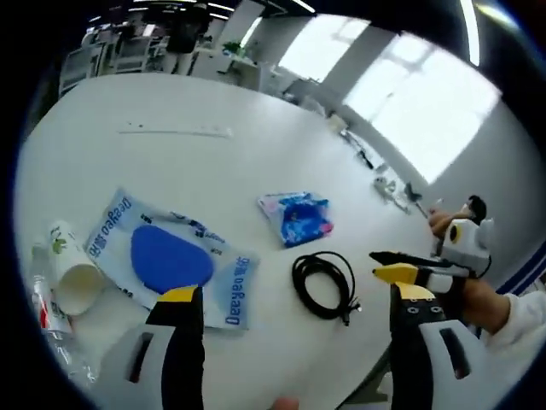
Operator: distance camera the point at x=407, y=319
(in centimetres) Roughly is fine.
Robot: 6
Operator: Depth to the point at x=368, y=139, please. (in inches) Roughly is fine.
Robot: 84
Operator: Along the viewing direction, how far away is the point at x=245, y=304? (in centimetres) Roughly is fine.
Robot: 17
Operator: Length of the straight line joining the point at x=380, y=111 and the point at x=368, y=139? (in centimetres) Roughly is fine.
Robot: 45
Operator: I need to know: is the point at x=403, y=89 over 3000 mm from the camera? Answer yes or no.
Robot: No.
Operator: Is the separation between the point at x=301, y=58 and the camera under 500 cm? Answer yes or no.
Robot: Yes.
